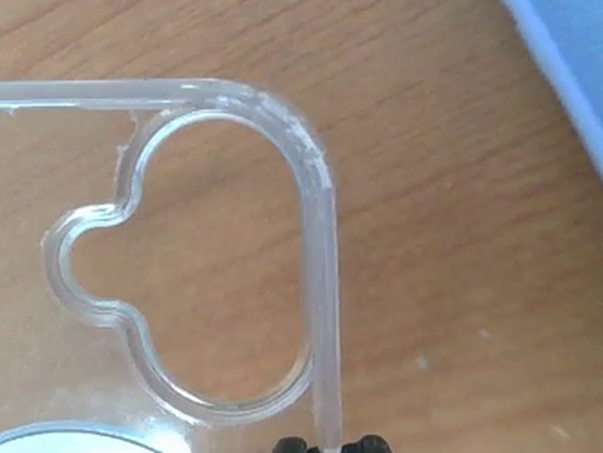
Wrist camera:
**Question:** Which is farther from the spot the photo was taken from, the surface at (370, 190) or the surface at (159, 125)? Return JSON.
**Answer:** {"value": "surface at (159, 125)"}

**Question:** Give an estimate of the distance between the surface at (474, 395) and the surface at (450, 417). (Unit: centimetres) Return JSON.
**Answer:** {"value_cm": 0.6}

**Question:** Estimate the camera's range to the surface at (536, 324). (Unit: centimetres) Return JSON.
**Answer:** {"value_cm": 12.3}

**Question:** Check which of the surface at (229, 63) and the surface at (450, 417) is farther from the camera. Return JSON.
**Answer:** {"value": "surface at (229, 63)"}

**Question:** What's the length of the vector from the surface at (159, 125) to the surface at (370, 190) (centimetres)? Return JSON.
**Answer:** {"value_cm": 5.1}

